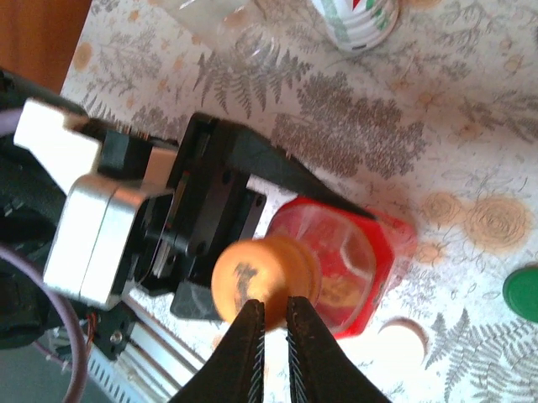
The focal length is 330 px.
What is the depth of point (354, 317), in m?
0.13
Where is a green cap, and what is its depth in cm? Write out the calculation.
Pixel: (519, 289)
Edges: (520, 269), (520, 315)
Size in the image = 315 - 269 = 46 px
True size ≈ 3.3 cm
Distance from the camera = focal length × true size / size in the image = 330 × 3.3 / 46 = 23.7 cm
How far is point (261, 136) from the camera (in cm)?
15.5
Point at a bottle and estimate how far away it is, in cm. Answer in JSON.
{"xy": [324, 253], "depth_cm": 13.5}
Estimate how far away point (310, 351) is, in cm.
6.2
